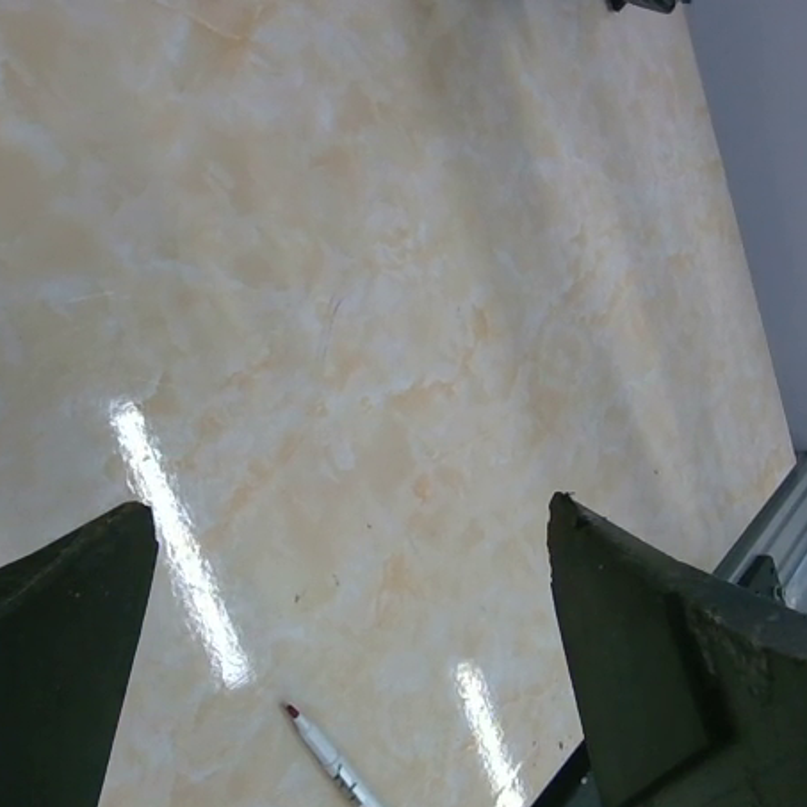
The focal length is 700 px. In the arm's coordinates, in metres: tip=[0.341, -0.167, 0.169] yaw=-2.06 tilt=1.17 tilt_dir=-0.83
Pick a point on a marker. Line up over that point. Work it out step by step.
Marker: pixel (335, 765)
Where the gripper would land: (105, 534)
Gap right in the picture ≈ 0.113 m
Gap up in the picture ≈ -0.104 m
Picture right, in the arm's axes = (cos(yaw), sin(yaw)) = (cos(-2.06), sin(-2.06)) = (-0.470, -0.883)
Picture up, in the arm's axes = (-sin(yaw), cos(yaw)) = (0.883, -0.470)
Move = gap right × picture right + gap up × picture up = 0.113 × (-0.470, -0.883) + (-0.104) × (0.883, -0.470) = (-0.145, -0.051) m
New position = tip + move = (0.341, -0.167) + (-0.145, -0.051) = (0.196, -0.218) m
Distance to move = √((-0.145)² + (-0.051)²) = 0.154 m
Lined up to begin with (within 0.02 m)? 0.154 ≥ 0.02, so no
